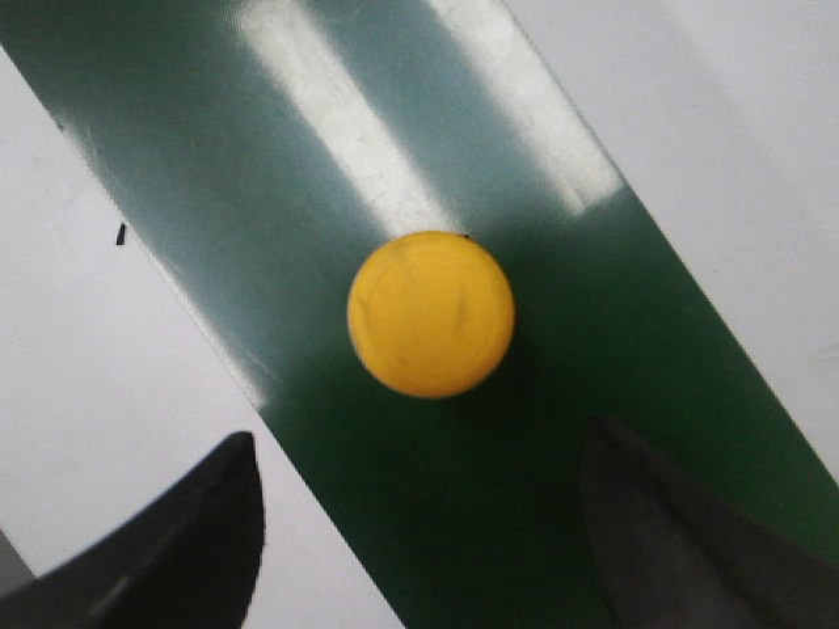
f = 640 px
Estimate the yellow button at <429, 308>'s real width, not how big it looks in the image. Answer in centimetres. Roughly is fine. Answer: 4
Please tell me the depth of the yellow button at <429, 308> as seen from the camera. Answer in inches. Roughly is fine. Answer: 5
